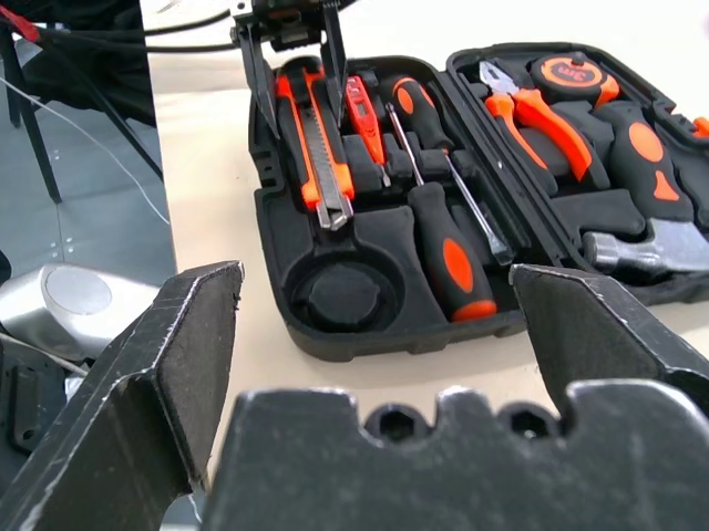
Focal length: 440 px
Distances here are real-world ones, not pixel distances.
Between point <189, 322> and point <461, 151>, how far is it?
Straight line: 24.2 cm.
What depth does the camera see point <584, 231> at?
23.9 cm.
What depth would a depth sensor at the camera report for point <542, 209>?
24.0 cm.
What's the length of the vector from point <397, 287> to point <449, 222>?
Estimated: 4.8 cm.
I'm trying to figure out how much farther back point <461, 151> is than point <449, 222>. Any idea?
4.4 cm, approximately.
